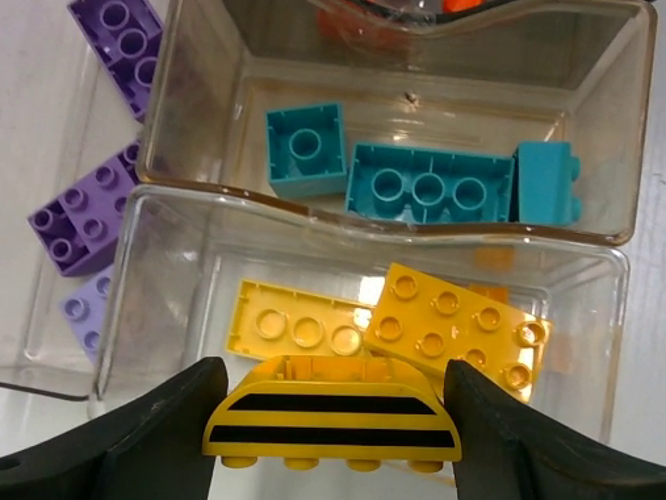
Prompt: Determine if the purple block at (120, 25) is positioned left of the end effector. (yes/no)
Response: Yes

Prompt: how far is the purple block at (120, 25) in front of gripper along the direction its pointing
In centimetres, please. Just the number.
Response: 15.3

